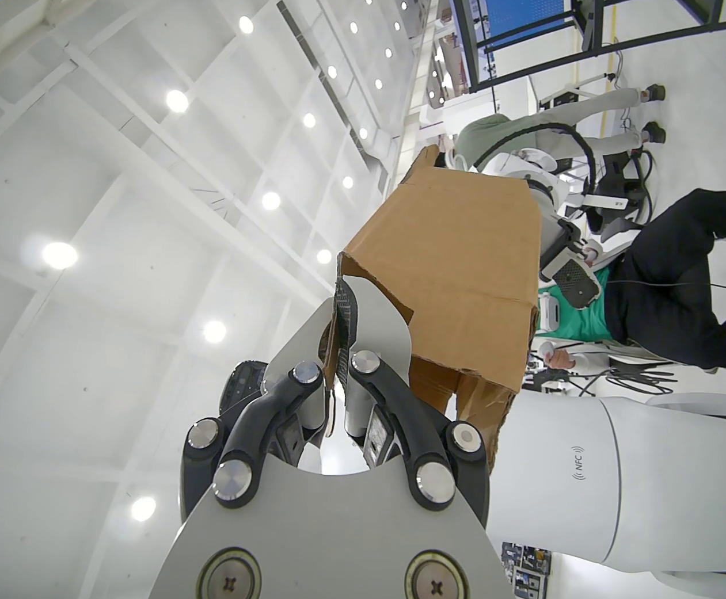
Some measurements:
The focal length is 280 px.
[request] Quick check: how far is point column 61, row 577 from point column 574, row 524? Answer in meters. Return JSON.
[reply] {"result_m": 5.97}
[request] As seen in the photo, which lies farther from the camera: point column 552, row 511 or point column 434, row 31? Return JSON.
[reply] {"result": "point column 434, row 31"}
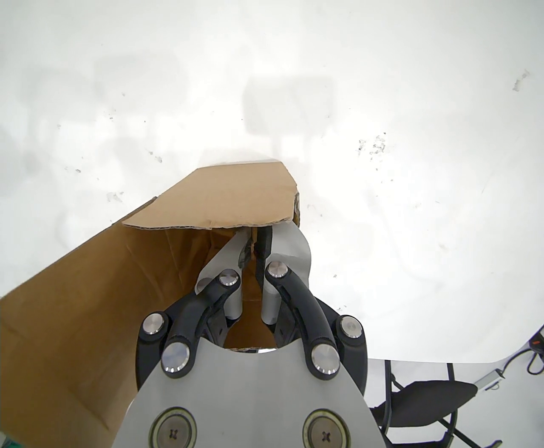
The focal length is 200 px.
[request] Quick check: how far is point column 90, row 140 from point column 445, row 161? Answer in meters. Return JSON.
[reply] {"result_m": 0.32}
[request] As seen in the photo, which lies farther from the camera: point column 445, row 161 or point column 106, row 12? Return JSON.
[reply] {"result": "point column 445, row 161"}
